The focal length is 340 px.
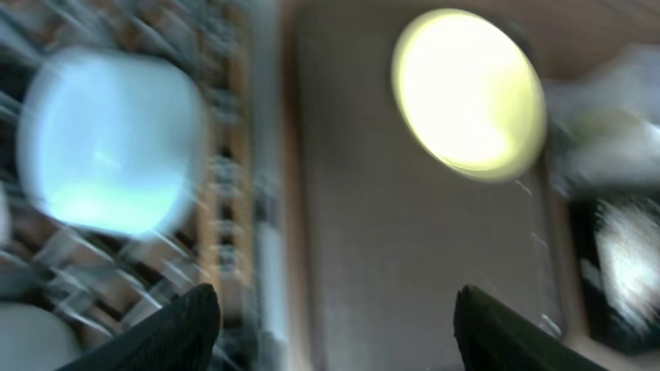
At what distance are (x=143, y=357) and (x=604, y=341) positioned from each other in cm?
47.9

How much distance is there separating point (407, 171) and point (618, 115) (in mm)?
227

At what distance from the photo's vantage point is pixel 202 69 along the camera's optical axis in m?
0.287

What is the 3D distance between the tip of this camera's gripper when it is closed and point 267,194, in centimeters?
12.7

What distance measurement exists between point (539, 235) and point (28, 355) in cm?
46.4

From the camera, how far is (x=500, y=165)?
1.242 feet

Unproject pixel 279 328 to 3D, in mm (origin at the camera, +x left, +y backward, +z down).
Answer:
(32, -200, 85)

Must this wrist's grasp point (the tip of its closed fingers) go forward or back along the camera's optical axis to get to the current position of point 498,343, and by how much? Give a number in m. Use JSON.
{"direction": "back", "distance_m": 0.026}

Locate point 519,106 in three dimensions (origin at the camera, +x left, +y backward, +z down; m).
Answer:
(-0.219, -0.390, -0.093)

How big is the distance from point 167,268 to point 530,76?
43.7 centimetres

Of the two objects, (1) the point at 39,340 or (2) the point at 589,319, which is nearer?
(1) the point at 39,340

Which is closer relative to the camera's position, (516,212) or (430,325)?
(430,325)

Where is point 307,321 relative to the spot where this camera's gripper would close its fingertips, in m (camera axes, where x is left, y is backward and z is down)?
(0.021, -0.203, 0.087)

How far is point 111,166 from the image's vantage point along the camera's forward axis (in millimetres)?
173

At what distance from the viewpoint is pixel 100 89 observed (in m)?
0.171

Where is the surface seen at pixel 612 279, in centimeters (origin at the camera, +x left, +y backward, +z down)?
(-31.7, -37.5, 10.6)

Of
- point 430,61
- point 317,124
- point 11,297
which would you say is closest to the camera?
point 11,297

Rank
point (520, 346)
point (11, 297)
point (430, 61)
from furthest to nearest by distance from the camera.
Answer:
1. point (430, 61)
2. point (11, 297)
3. point (520, 346)

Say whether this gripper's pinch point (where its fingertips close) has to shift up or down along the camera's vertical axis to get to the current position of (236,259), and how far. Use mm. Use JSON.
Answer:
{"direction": "down", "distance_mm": 27}

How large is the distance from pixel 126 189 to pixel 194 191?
91 millimetres

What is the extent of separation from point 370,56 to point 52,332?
1.150 ft

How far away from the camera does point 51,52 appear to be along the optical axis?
0.840 feet

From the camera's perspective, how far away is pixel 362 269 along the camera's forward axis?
0.320 metres

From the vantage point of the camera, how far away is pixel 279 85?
1.046 ft

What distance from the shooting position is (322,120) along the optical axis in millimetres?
327

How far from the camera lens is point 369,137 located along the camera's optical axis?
34.0 cm

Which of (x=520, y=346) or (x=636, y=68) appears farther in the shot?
(x=636, y=68)
